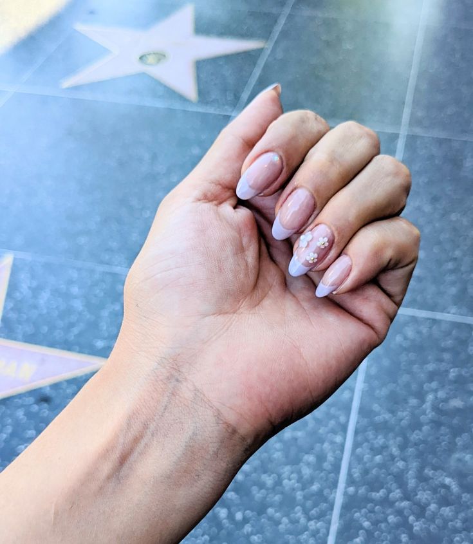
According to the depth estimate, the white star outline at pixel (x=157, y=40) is 340 centimetres from the camera.
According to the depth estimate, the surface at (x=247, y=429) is 156 centimetres from the camera.
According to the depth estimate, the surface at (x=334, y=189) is 156 centimetres from the camera.
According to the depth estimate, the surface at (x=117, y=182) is 279 centimetres from the camera.
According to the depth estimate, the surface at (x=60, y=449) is 151 centimetres from the camera.
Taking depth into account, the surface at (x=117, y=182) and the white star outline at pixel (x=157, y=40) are 86 centimetres apart.
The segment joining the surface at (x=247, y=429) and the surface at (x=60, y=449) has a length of 32 centimetres.
